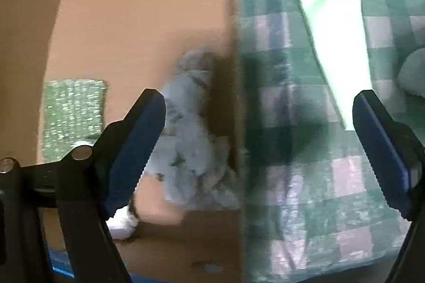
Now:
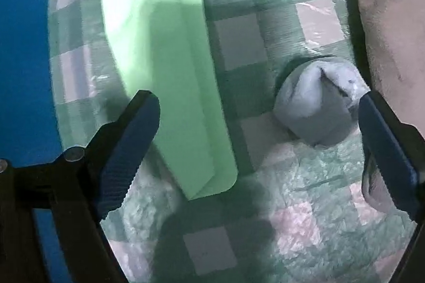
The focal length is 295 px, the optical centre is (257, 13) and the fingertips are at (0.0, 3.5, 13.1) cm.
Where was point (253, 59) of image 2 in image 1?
[386, 44]
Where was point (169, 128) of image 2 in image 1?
[343, 77]
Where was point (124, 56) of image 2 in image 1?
[315, 25]
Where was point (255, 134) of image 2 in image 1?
[386, 92]
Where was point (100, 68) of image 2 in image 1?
[295, 30]
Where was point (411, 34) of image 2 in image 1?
out of view
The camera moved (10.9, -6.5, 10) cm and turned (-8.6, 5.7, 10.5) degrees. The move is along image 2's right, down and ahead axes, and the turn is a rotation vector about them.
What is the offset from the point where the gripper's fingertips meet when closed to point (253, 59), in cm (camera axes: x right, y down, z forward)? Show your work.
Same point in image 1: (386, 44)
Lens distortion: too large to triangulate
Estimated depth: about 20.0 cm
Right of the camera = (x - centre x) * depth / focal length = (253 - 257) * 20.0 / 295 = -0.3 cm
Down from the camera = (y - centre y) * depth / focal length = (59 - 13) * 20.0 / 295 = 3.1 cm
From the fingertips = (right, down, depth) - fingertips = (-0.3, 3.1, 20.0) - (0.0, 3.5, 13.1) = (-0.3, -0.4, 6.9) cm
If I closed now, would that point be between the fingertips? no
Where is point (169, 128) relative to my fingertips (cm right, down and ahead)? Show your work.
Same point in image 1: (343, 77)
Lens distortion: too large to triangulate
Estimated depth: about 16.4 cm
Right of the camera: about -5.3 cm
Down from the camera: about 7.0 cm
From the fingertips = (right, down, depth) - fingertips = (-5.3, 7.0, 16.4) - (0.0, 3.5, 13.1) = (-5.3, 3.5, 3.3) cm
If I closed now, would that point be between the fingertips? no
